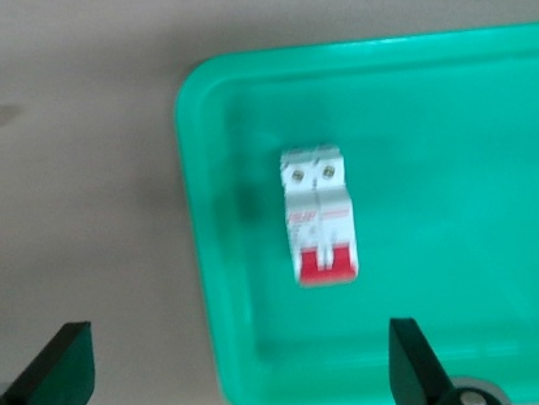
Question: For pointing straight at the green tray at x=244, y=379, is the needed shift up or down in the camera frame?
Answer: down

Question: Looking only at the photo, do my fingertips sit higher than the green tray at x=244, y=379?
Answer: yes

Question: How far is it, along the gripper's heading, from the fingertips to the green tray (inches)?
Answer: 7.0 inches

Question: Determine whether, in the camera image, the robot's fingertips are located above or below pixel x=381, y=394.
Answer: above

